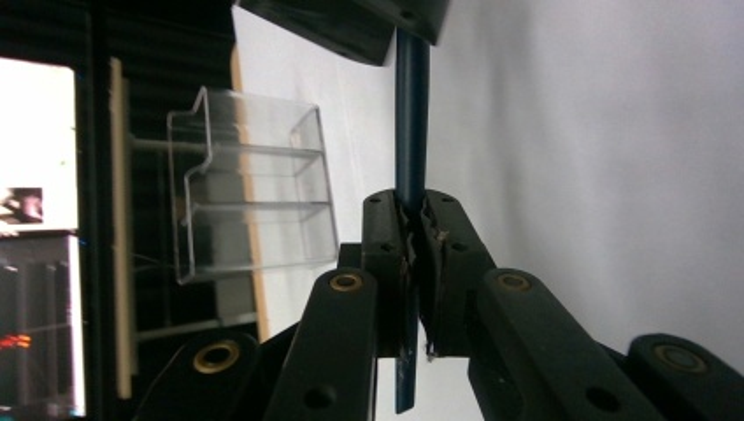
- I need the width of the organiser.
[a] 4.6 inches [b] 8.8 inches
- a
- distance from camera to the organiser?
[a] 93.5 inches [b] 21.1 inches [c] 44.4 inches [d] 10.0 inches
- d
